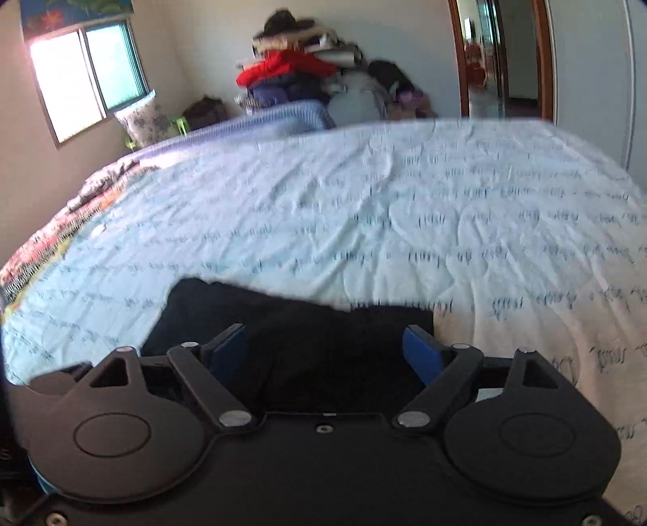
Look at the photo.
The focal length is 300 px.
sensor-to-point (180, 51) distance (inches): 91.2
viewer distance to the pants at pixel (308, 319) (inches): 8.4
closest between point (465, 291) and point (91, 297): point (465, 291)
